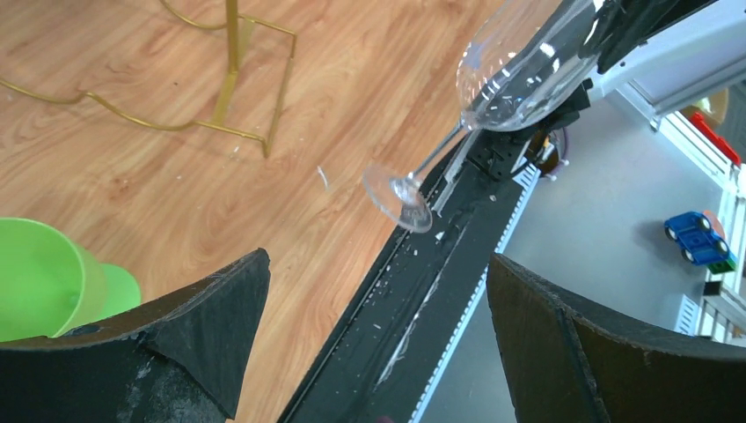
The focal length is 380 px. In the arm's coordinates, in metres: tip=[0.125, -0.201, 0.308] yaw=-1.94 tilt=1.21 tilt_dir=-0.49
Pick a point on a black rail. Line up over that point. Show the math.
Black rail: at (440, 291)
Where the gripper would land: (291, 306)
Error right in the picture: about 0.185 m
Error up in the picture: about 0.026 m
Picture right, in the arm's axes = (cos(yaw), sin(yaw)) = (cos(-1.94), sin(-1.94)) = (-0.361, -0.933)
Picture up, in the arm's axes = (-sin(yaw), cos(yaw)) = (0.933, -0.361)
Move = error right * picture right + error up * picture up = 0.185 * (-0.361, -0.933) + 0.026 * (0.933, -0.361) = (-0.043, -0.182) m
Goal = tip + move = (0.125, -0.201) + (-0.043, -0.182) = (0.082, -0.383) m
Length of the move = sqrt((-0.043)^2 + (-0.182)^2) = 0.187 m
Already lined up (within 0.02 m)? 0.187 >= 0.02, so no
